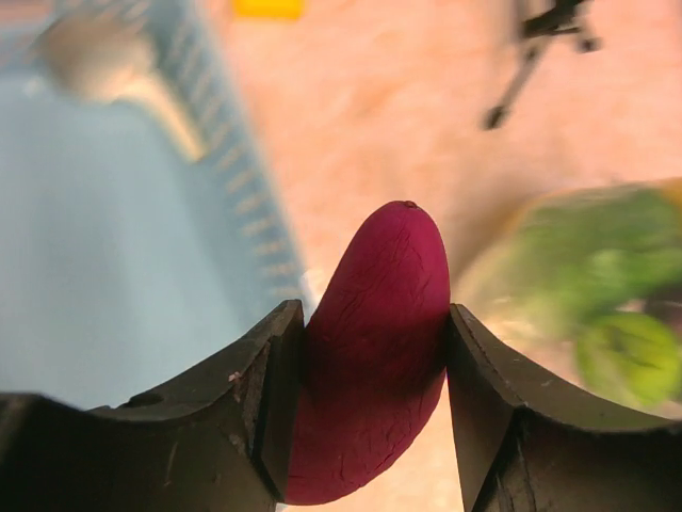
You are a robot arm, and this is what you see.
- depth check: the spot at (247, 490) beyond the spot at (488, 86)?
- nope
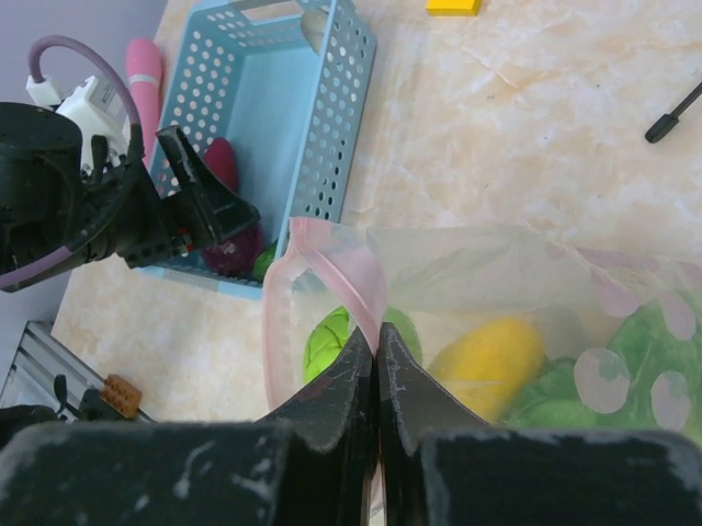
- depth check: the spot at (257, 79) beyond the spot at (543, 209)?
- yep
